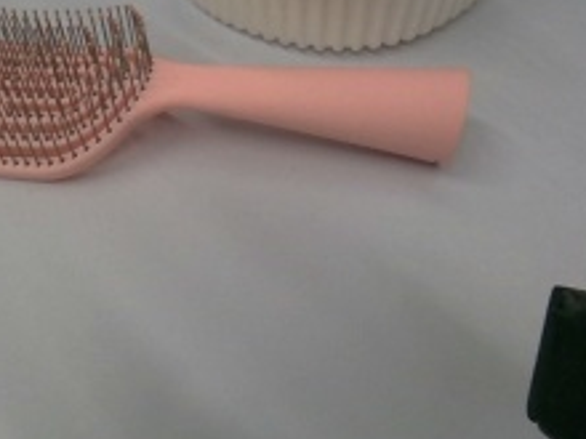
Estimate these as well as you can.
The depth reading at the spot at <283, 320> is 17 centimetres.
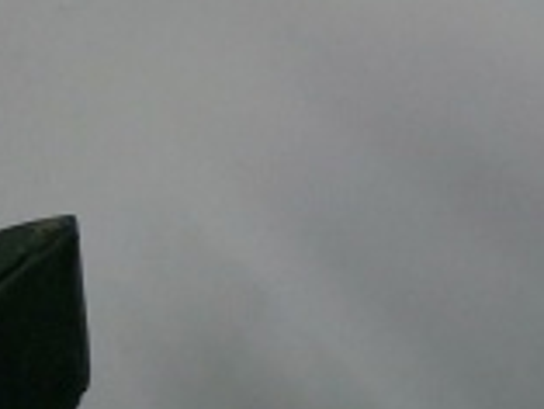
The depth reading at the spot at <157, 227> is 15 centimetres.
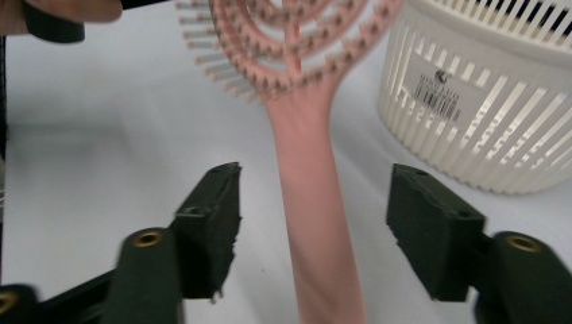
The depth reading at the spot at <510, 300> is 5 centimetres.
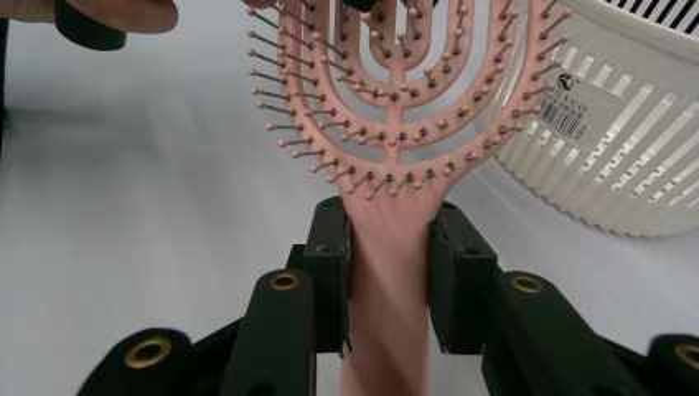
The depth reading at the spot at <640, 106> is 14 centimetres.
